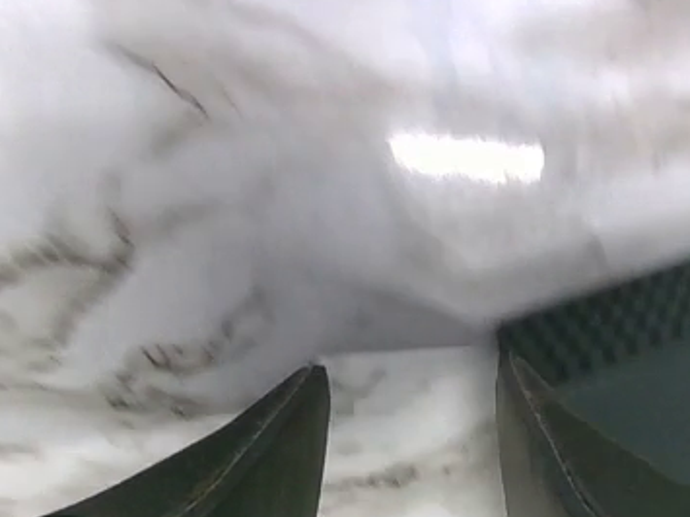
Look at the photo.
From where this photo was taken, how far away is the spot at [228, 393] in millimeters? ~150 millimeters
Now find how far the spot at [630, 341] is from the spot at [8, 498]. Answer in millimeters. ~122 millimeters
Depth to the spot at [630, 341], please. Answer in millimeters. ~141 millimeters
please estimate depth for the spot at [609, 35]
Answer in millimeters. ~130 millimeters
Could you estimate how far the spot at [331, 61] is from the camera in millimeters? ~123 millimeters
For this image, is the spot at [8, 498] less than 100 millimeters away from the camera? no
What's the depth of the spot at [59, 98] in this frame in millimeters? ~118 millimeters
